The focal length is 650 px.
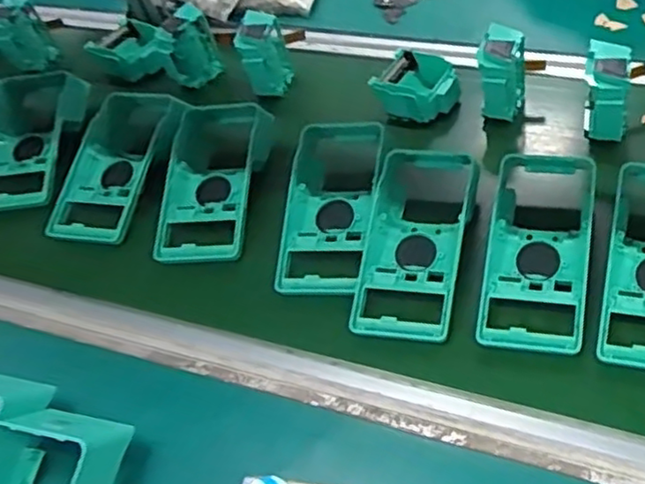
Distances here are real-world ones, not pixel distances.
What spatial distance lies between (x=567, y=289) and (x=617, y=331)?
5.2 centimetres

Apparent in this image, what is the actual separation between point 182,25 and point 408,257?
421 millimetres

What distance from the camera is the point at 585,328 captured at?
1.501 feet

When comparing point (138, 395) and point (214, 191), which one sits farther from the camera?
point (214, 191)

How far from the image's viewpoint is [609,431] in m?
0.414

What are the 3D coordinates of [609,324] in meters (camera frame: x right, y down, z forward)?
(0.215, 0.061, 0.453)

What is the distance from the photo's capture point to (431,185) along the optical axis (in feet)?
2.055

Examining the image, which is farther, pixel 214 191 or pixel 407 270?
pixel 214 191

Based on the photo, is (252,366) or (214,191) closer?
(252,366)

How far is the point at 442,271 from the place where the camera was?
1.731 ft

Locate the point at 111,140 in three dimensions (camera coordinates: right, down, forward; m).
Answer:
(-0.214, -0.106, 0.764)

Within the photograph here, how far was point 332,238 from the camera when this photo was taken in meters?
0.592

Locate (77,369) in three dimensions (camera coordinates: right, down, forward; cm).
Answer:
(-19.1, 10.5, 57.6)

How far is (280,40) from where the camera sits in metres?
0.797

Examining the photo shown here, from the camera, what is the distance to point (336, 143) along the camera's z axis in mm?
680

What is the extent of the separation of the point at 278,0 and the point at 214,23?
96 mm

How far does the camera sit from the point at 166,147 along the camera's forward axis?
0.702 meters

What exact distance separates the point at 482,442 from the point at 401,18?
23.91 inches

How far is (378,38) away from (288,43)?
0.377ft

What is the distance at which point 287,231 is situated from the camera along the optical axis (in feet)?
1.958

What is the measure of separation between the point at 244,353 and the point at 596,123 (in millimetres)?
395
